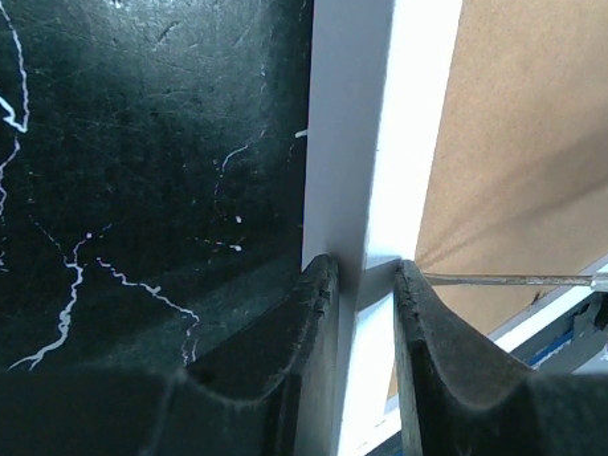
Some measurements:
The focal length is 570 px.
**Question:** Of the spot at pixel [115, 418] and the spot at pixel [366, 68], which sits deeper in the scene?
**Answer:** spot at pixel [366, 68]

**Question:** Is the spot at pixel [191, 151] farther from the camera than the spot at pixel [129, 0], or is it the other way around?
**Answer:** spot at pixel [191, 151]

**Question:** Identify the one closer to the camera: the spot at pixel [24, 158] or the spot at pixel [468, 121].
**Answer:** spot at pixel [24, 158]

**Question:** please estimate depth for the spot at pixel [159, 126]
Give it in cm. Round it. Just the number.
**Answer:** 12

